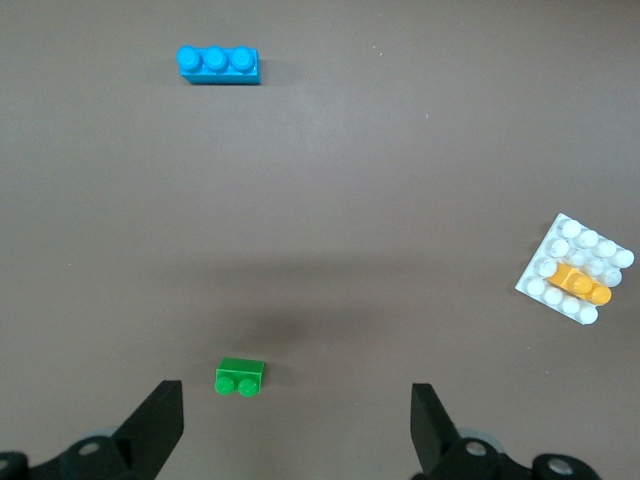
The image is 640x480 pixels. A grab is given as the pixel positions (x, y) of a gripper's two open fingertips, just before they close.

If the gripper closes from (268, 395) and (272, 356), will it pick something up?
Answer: No

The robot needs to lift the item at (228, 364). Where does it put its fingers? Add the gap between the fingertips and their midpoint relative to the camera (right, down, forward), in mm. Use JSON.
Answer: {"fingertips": [[234, 350], [246, 398]], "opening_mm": 77, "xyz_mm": [-119, 187, 555]}

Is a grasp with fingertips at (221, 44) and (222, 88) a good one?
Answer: Yes

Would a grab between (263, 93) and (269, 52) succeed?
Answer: No

